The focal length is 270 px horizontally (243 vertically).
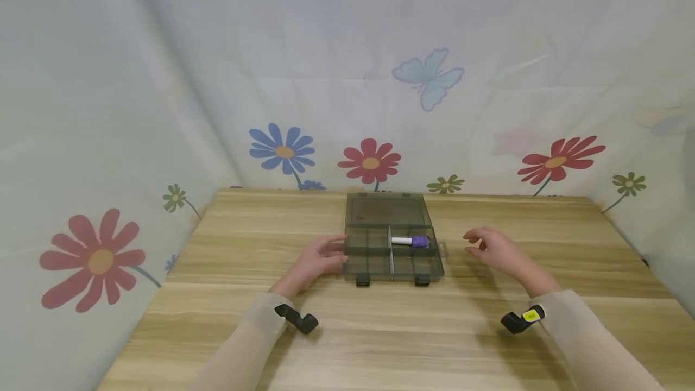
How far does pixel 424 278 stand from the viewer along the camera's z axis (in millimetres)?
511

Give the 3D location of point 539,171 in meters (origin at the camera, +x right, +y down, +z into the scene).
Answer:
(0.453, -0.068, 0.649)

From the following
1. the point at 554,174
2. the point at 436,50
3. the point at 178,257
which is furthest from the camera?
the point at 554,174

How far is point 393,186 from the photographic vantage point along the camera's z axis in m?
0.716

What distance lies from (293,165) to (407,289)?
1.358 ft

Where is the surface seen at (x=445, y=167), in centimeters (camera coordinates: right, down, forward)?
(22.5, -7.9, 65.4)

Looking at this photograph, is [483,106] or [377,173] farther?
[377,173]

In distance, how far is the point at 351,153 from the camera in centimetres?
62.8

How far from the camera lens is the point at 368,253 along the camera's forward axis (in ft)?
1.939

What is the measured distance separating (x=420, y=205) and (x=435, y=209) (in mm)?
41

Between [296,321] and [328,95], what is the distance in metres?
0.449

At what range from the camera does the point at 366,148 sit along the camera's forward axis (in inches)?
24.37

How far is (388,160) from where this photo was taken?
638 millimetres

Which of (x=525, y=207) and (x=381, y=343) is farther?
(x=525, y=207)

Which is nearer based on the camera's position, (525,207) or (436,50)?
(436,50)

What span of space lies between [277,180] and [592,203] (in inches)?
32.88

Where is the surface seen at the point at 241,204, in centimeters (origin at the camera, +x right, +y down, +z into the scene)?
(-29.7, 2.1, 70.7)

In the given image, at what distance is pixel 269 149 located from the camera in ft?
2.073

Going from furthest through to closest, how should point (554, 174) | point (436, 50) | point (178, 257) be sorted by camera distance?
point (554, 174), point (178, 257), point (436, 50)

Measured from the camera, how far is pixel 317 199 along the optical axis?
28.57 inches

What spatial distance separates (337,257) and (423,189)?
1.101 feet

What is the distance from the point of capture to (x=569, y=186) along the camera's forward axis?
0.686 m

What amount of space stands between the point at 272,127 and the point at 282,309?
1.323 ft
